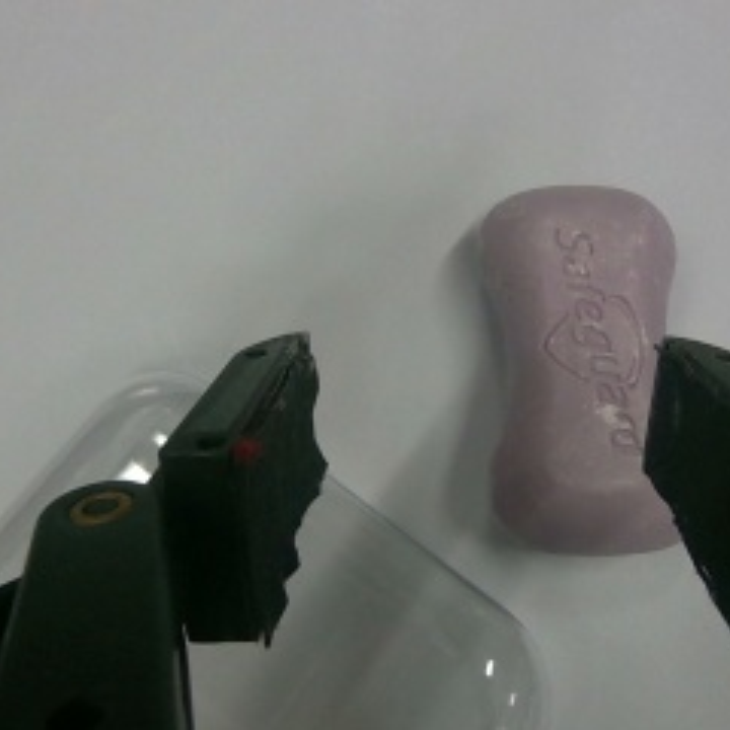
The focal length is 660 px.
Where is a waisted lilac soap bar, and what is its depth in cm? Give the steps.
Location: (576, 241)
Opposite edges: (577, 186), (581, 551)
Size in the image = √((581 - 577)² + (551 - 186)²) = 365 px
Actual size ≈ 9.2 cm
Distance = focal length × actual size / size in the image = 660 × 9.2 / 365 = 16.6 cm
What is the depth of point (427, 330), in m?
0.19
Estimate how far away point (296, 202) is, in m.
0.20
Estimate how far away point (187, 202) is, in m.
0.20
